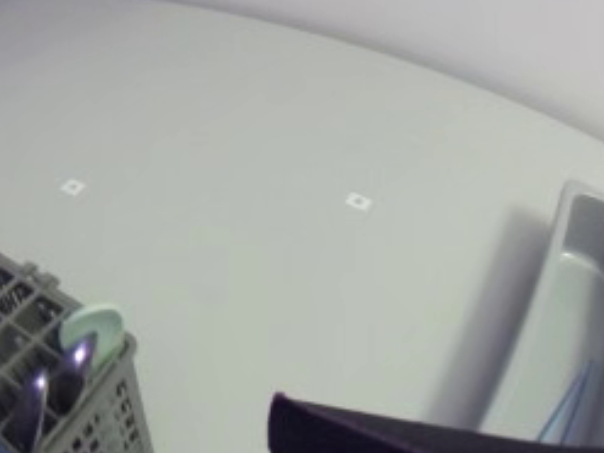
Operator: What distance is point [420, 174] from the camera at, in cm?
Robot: 47.9 cm
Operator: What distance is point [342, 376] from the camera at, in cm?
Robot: 33.1 cm
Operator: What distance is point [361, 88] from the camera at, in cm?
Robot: 57.4 cm
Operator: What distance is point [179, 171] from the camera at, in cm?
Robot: 45.5 cm
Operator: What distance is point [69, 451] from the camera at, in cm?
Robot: 17.7 cm
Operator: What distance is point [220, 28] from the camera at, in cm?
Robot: 66.8 cm
